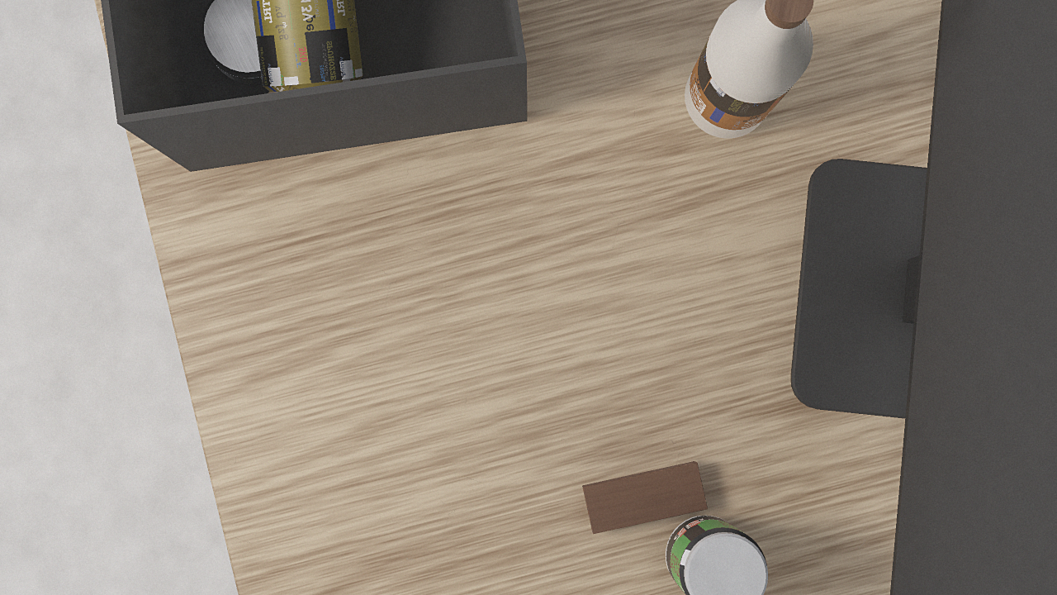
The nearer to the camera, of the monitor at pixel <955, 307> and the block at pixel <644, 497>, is the monitor.
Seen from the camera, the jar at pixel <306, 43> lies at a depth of 112 cm.
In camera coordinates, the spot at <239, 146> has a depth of 116 cm.
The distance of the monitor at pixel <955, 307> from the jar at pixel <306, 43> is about 54 cm.
